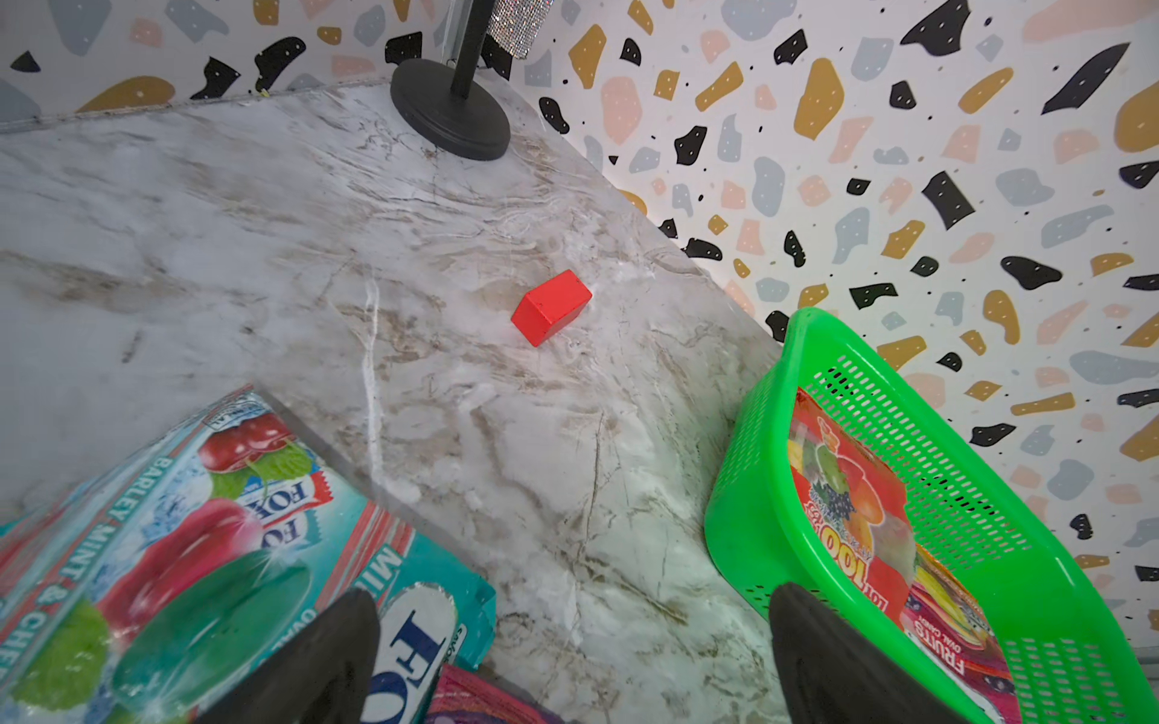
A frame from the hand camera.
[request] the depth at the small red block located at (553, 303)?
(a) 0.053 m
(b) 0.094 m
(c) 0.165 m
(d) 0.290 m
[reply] d
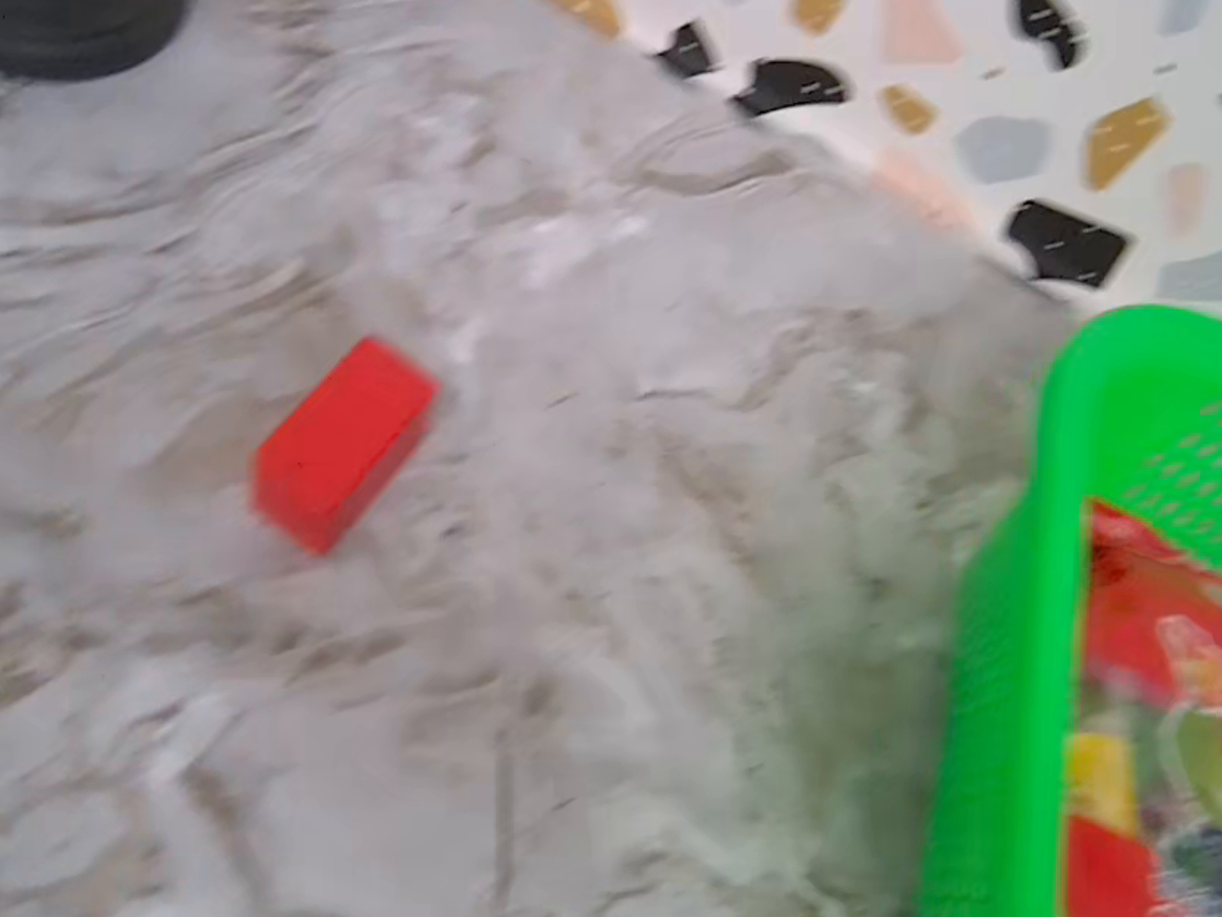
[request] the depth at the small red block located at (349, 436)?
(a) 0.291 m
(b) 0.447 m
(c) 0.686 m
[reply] a
